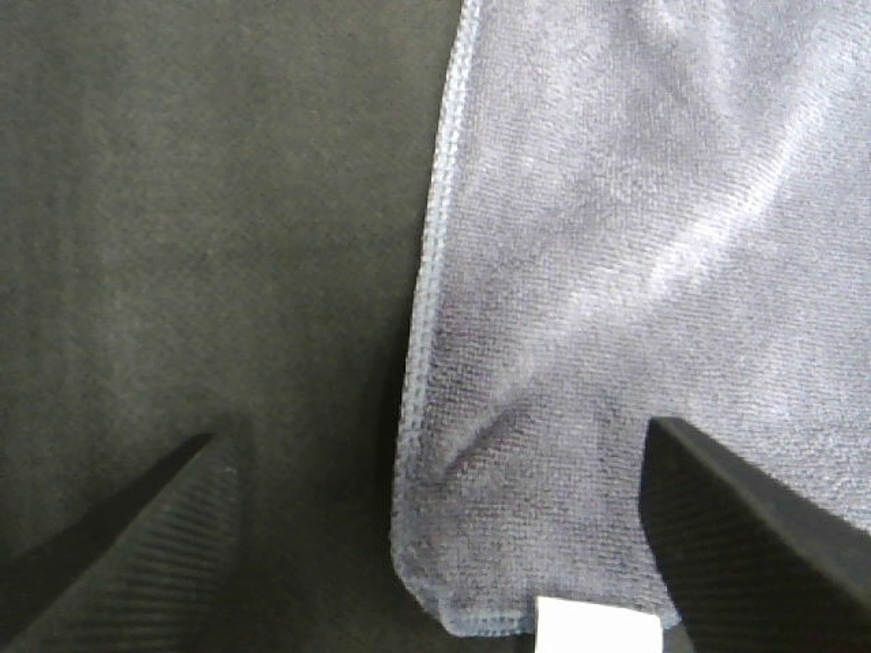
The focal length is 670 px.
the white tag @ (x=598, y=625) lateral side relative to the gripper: right
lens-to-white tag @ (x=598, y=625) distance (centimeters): 14.9
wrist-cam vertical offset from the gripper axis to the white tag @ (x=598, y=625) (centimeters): down 4.8
